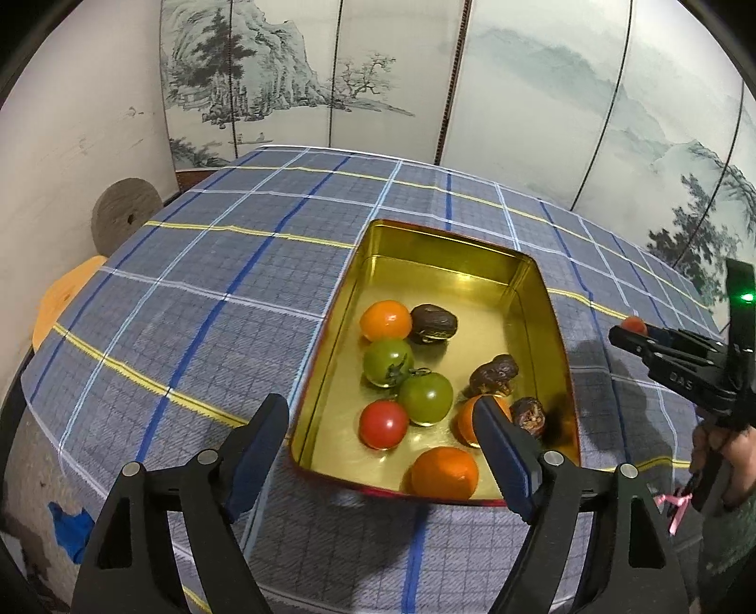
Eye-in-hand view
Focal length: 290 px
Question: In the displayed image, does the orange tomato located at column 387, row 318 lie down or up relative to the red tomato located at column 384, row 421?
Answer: up

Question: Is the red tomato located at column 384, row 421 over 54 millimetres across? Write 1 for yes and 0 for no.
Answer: 0

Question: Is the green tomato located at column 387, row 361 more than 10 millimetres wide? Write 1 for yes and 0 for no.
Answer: 1

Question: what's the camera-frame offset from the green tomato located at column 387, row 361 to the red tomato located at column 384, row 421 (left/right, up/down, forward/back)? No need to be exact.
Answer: left: 2 millimetres, then down: 33 millimetres, then back: 23 millimetres

